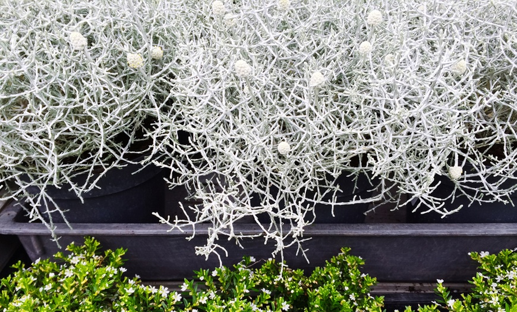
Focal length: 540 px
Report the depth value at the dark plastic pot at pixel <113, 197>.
Approx. 513 mm

